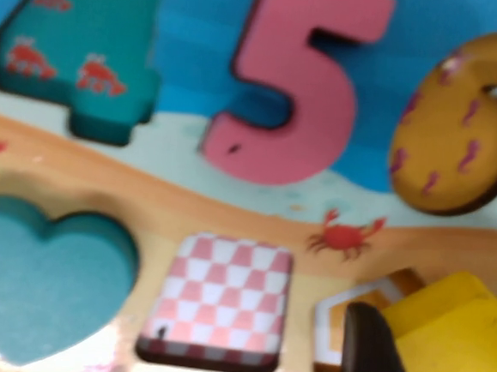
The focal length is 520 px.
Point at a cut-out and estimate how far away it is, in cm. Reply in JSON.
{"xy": [217, 315], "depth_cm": 12.3}
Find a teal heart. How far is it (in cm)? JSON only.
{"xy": [56, 279], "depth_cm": 10.3}
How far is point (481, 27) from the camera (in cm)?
10.1
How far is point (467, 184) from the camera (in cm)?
11.7
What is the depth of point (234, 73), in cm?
9.7
